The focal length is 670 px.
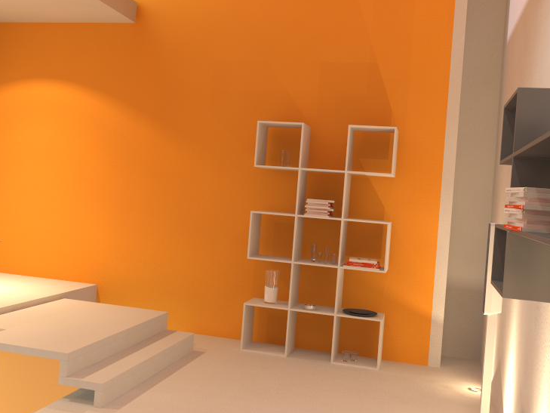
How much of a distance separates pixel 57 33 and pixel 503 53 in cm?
429

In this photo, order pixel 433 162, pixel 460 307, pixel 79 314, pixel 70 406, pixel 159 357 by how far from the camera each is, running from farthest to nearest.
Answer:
pixel 460 307 → pixel 433 162 → pixel 79 314 → pixel 159 357 → pixel 70 406

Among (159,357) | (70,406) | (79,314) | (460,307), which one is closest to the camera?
(70,406)

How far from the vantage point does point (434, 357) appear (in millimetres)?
5861

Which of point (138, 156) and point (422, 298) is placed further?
point (138, 156)

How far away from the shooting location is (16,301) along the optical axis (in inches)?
210

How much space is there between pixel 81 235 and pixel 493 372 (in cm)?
397

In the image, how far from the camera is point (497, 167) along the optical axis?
18.9 ft

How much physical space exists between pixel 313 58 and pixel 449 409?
3.18 meters

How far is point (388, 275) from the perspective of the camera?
5.94 m

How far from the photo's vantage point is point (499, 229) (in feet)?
9.89

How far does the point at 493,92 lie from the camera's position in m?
6.22

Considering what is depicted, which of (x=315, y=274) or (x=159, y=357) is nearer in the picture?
(x=159, y=357)

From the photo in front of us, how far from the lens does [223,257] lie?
628cm

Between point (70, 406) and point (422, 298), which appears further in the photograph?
point (422, 298)

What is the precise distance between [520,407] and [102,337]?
8.79 ft

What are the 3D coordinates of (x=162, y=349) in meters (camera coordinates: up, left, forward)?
(-1.07, 0.84, 5.00)

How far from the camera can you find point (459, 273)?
20.7 feet

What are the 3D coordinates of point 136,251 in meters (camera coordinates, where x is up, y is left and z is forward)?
(-0.43, 1.35, 6.47)

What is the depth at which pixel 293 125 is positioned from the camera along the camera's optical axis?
586 centimetres

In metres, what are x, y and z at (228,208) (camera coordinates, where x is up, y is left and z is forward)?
(-0.01, 0.43, 6.26)

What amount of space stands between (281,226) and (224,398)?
2.05 metres

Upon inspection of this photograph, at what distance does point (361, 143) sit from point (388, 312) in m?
1.50
